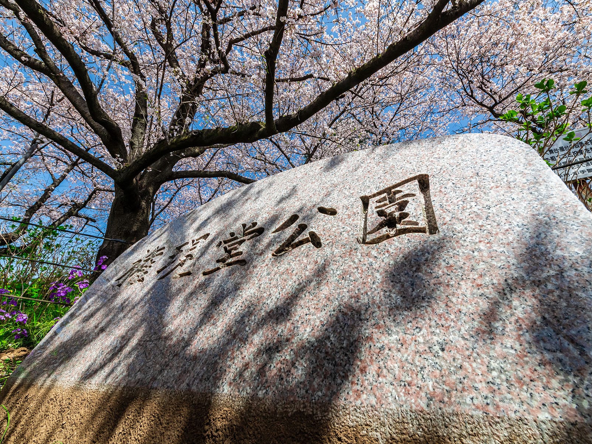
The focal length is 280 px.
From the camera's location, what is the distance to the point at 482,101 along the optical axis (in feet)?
25.3

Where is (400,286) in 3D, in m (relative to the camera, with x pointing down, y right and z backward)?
(0.27, 0.44, -1.14)

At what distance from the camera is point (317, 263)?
58.6 inches

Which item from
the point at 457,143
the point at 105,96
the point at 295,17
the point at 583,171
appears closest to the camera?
the point at 457,143

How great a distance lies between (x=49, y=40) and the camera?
3.81 meters

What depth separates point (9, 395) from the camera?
2.50 meters

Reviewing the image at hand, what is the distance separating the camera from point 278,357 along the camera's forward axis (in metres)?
1.16

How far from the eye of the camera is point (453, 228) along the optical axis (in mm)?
1250

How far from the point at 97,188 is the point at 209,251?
8567 millimetres

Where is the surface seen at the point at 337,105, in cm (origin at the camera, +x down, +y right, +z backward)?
(-347, 125, -818)

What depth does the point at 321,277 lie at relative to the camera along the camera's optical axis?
1388 millimetres

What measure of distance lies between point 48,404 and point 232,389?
183 centimetres

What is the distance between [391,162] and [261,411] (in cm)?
162

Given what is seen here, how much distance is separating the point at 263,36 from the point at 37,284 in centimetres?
673

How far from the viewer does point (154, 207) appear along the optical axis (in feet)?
25.6

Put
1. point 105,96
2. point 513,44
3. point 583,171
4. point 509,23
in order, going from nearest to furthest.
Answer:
point 583,171
point 509,23
point 513,44
point 105,96

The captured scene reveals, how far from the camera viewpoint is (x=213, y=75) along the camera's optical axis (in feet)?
20.7

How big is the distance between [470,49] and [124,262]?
29.8ft

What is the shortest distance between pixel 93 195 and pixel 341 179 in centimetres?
1103

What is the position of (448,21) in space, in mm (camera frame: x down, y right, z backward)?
(-1980, 1507, -2682)

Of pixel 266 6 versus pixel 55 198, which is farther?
pixel 55 198

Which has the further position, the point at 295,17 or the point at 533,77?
the point at 533,77

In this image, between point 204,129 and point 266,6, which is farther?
point 266,6
